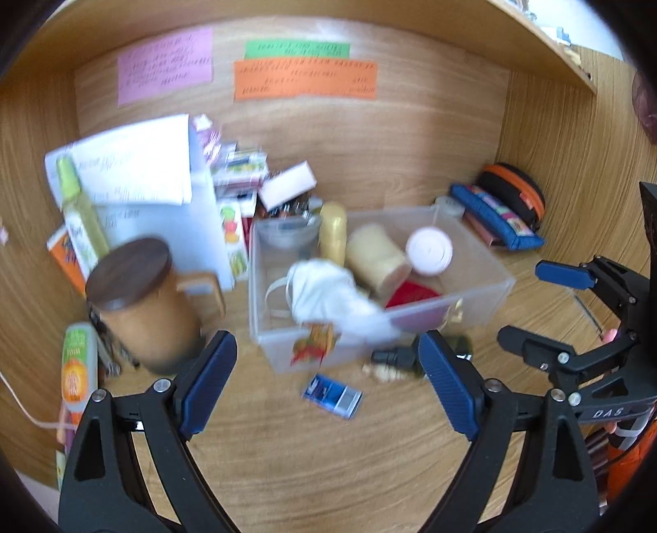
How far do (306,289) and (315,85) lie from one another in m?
0.288

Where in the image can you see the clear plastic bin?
(481, 295)

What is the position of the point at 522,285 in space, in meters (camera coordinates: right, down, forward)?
(0.316, 0.033, 0.320)

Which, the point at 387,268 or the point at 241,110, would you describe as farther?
the point at 241,110

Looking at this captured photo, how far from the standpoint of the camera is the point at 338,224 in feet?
0.762

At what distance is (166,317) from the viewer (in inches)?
6.61

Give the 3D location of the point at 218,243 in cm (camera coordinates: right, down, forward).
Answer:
(-12.6, -2.5, 27.0)

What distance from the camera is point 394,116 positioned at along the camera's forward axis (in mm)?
352

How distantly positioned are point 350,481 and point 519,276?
1.278 ft

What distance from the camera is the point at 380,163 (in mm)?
401

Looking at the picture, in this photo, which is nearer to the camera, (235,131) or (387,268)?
(387,268)

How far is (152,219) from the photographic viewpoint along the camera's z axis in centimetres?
22.4

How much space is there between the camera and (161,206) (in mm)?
219

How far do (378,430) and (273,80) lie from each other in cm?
42.3

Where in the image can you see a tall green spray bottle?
(78, 209)

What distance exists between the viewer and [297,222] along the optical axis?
0.298 m

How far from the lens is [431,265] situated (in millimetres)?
292

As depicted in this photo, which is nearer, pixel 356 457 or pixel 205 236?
pixel 356 457

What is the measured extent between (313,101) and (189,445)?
0.433 metres
